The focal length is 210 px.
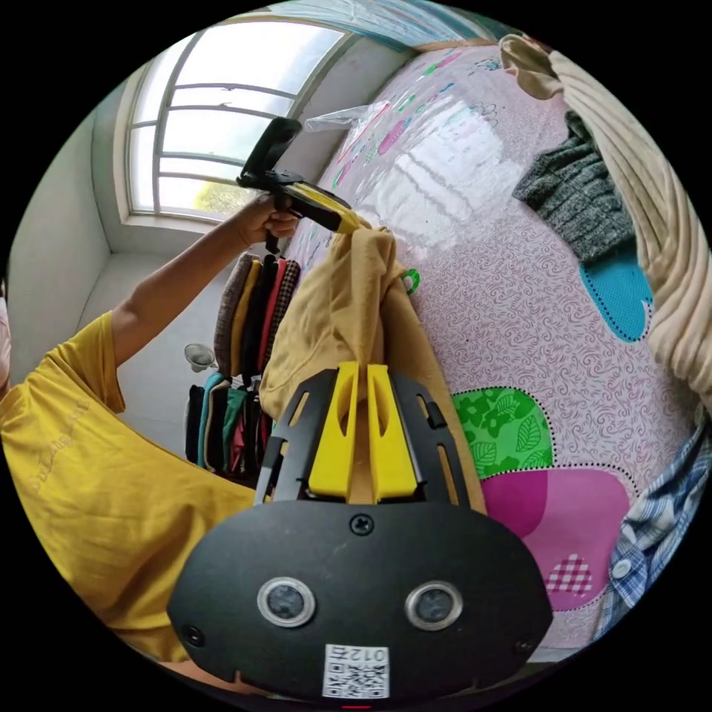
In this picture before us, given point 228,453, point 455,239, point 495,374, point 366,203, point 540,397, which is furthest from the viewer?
point 228,453

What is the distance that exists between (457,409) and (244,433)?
38.87 inches

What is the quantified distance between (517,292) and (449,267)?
8.9 cm

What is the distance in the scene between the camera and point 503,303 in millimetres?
153

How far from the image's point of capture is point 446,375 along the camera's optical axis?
0.200m

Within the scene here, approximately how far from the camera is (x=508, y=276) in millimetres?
148

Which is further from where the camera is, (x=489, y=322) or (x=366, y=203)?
(x=366, y=203)

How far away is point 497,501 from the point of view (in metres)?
0.125

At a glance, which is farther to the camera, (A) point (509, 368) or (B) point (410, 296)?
(B) point (410, 296)

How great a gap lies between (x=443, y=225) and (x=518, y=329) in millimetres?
170

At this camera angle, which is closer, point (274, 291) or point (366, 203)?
point (366, 203)

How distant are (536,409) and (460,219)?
0.221 metres

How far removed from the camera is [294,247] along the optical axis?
56.15 inches

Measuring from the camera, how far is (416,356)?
0.213m

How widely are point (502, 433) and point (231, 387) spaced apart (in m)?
1.142

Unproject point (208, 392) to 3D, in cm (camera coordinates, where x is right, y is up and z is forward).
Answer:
(-72.9, -14.2, 85.9)

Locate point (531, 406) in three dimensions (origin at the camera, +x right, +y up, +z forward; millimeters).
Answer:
(133, -32, 123)

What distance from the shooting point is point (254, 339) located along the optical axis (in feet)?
3.104

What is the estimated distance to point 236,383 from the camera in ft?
3.421

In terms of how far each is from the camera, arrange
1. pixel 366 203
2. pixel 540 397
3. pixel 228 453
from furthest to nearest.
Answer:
pixel 228 453, pixel 366 203, pixel 540 397

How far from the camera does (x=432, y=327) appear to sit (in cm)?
22.5

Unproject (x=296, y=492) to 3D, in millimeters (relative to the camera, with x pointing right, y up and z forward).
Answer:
(-19, -41, 57)

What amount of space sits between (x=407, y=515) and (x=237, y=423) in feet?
3.436
